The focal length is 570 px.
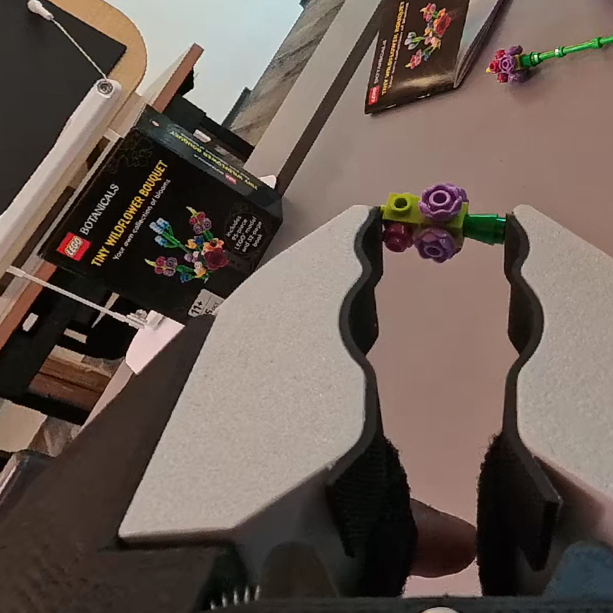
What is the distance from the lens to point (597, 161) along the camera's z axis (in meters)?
0.216

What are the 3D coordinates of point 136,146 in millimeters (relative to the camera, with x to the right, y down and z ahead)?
(-118, -121, 454)

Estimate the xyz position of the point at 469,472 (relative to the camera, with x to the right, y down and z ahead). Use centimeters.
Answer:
(6.1, 6.0, 20.6)

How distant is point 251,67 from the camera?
4856 millimetres

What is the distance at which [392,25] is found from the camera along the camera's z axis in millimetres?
438

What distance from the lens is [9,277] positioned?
2.253 meters

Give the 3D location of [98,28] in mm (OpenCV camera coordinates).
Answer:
(-178, -253, 550)

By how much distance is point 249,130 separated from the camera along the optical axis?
4245mm

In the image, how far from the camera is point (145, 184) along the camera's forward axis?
1.508 ft

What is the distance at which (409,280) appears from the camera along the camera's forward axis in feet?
0.978

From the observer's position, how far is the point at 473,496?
0.199m

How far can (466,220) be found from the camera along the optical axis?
0.127 metres
